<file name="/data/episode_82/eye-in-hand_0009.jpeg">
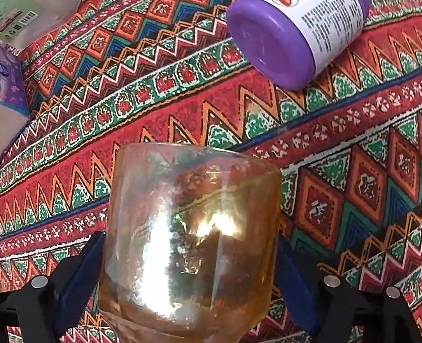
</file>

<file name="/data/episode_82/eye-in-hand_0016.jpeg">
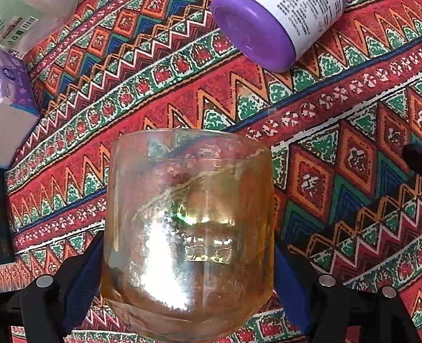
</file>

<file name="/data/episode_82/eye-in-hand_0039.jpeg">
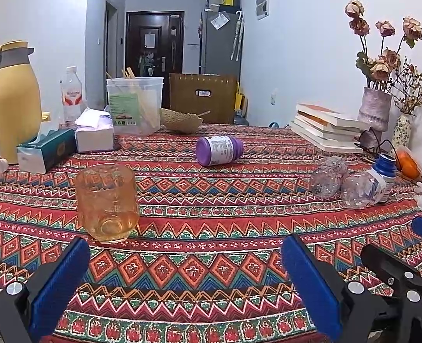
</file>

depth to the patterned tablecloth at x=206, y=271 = 10.2 in
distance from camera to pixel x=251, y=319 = 7.9 in
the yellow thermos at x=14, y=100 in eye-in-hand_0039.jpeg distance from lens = 15.7 in
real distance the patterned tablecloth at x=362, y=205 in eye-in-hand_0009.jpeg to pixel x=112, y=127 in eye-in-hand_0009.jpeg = 7.2 in
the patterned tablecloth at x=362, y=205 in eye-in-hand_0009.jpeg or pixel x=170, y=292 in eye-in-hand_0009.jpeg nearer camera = pixel x=170, y=292 in eye-in-hand_0009.jpeg
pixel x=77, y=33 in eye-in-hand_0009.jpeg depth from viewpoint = 8.1 in
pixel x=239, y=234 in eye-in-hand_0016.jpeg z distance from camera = 3.2 in
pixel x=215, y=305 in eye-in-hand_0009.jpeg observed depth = 2.8 in
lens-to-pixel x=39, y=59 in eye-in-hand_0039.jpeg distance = 83.9 in
